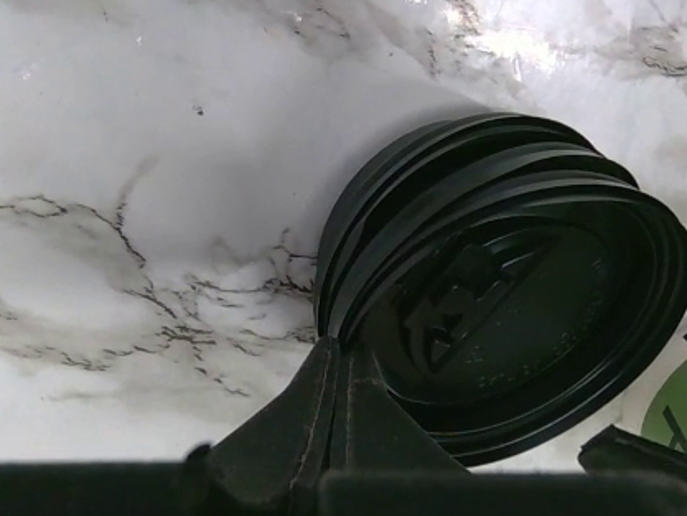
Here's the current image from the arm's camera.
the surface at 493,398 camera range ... 7.1 in
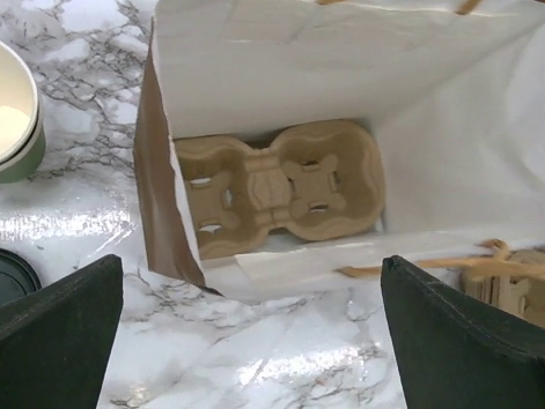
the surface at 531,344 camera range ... 3.0 in
